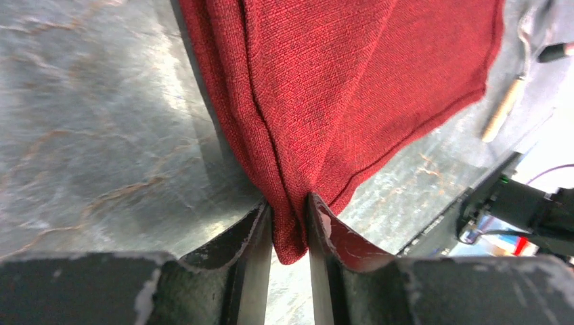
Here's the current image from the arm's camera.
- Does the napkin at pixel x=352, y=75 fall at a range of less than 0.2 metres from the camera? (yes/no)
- yes
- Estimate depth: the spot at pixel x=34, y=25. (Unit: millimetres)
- around 73 millimetres
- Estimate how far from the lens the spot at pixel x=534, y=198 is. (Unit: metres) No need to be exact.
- around 0.40 metres
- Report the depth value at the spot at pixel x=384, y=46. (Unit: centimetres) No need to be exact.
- around 16 centimetres
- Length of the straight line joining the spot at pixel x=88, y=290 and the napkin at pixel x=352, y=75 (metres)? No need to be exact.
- around 0.14 metres
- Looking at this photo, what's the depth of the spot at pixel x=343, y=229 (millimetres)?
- around 96 millimetres
